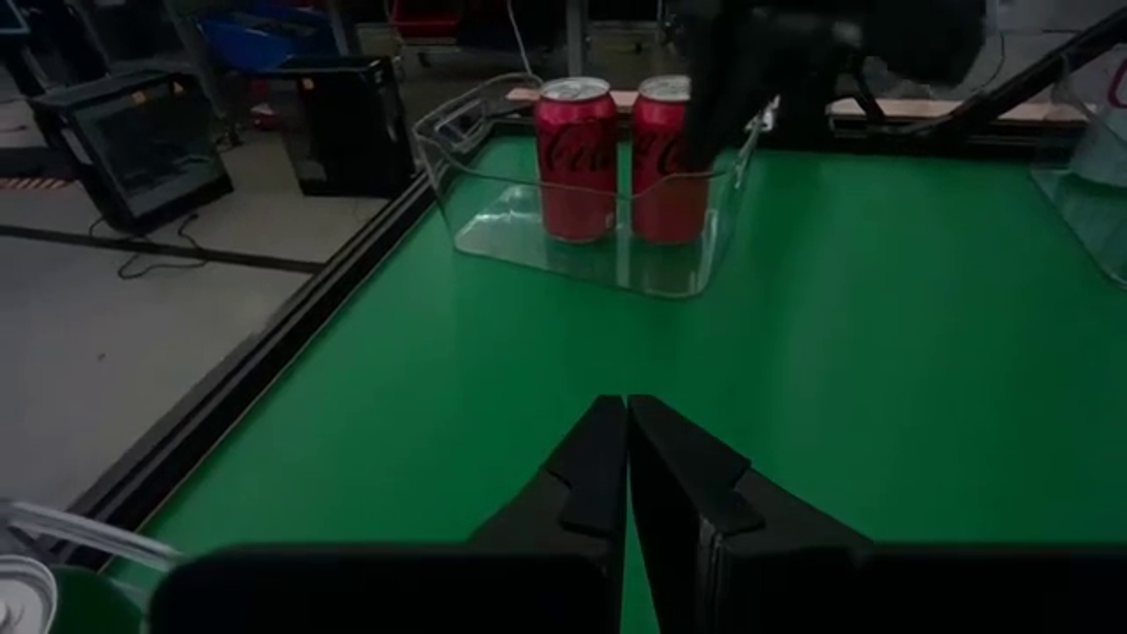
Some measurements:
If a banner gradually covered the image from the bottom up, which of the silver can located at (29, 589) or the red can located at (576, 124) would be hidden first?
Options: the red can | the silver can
the silver can
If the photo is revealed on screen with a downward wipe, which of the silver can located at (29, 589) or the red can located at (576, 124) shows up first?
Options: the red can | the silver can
the red can
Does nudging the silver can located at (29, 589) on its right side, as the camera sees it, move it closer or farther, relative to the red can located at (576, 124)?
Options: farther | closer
farther
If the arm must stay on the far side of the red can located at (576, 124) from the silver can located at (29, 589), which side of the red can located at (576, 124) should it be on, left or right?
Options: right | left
right
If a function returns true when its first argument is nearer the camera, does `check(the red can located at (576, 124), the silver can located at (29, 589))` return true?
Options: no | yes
no
